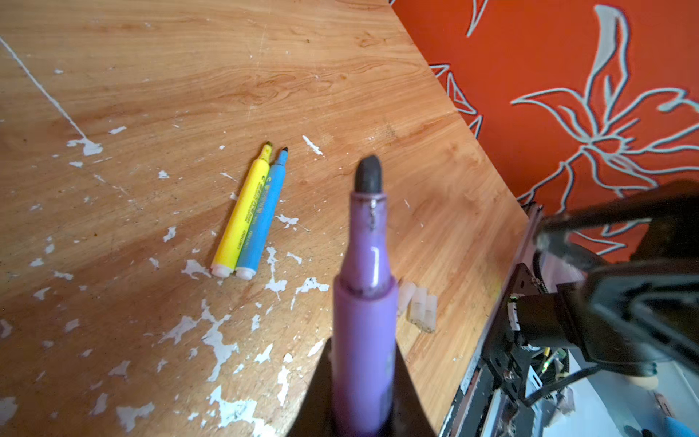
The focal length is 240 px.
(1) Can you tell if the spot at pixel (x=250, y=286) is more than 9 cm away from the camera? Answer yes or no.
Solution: Yes.
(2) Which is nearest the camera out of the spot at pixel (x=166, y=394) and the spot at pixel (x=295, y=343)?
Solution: The spot at pixel (x=166, y=394).
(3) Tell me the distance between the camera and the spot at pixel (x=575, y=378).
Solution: 29.0 cm.
